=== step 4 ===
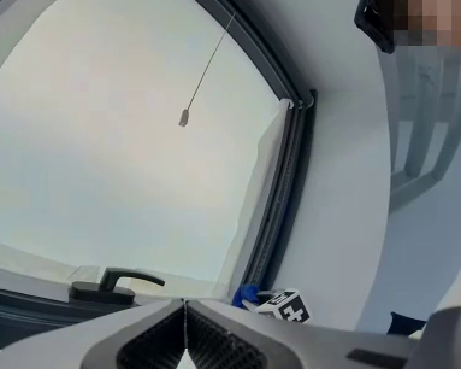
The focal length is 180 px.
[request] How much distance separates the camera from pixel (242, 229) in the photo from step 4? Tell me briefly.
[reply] The camera is 55.0 centimetres from pixel (242, 229) in the photo from step 4.
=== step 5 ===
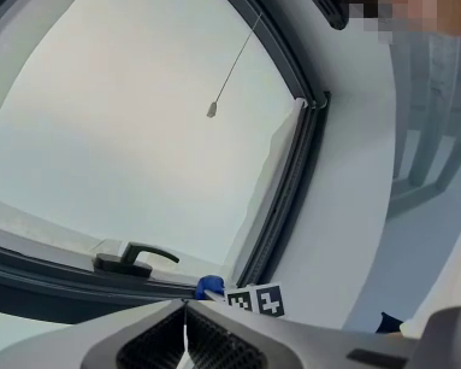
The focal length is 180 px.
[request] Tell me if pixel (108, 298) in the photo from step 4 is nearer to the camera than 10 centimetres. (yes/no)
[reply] No.
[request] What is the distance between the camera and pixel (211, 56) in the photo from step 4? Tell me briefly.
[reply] 43.2 centimetres, roughly.
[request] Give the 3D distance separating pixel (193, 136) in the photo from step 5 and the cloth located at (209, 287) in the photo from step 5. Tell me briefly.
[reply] That's roughly 35.0 centimetres.
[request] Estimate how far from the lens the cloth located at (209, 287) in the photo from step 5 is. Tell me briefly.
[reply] Around 38.8 centimetres.
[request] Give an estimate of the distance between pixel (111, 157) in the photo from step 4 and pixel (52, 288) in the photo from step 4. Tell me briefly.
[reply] It comes to 24.3 centimetres.
